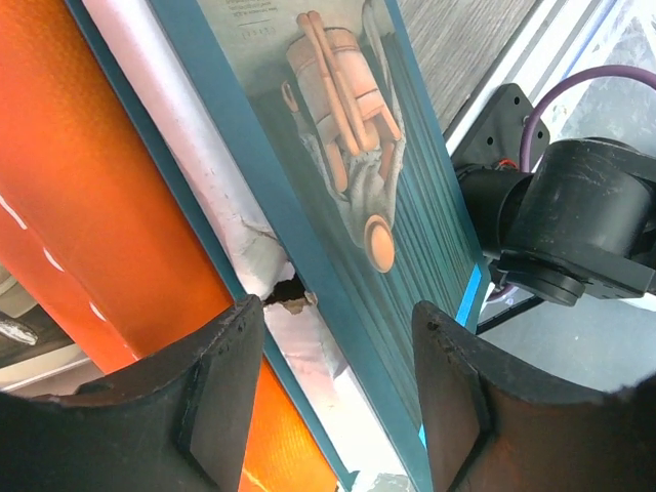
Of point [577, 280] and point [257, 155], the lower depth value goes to point [257, 155].
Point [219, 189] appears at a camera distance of 0.133 m.
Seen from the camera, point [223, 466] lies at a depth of 0.095 m.
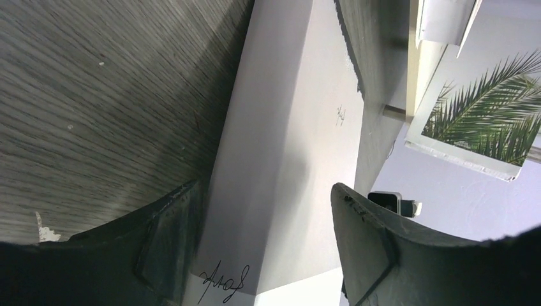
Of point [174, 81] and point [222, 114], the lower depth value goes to point [174, 81].
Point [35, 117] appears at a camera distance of 0.106 m.
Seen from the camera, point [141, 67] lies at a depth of 0.132 m.
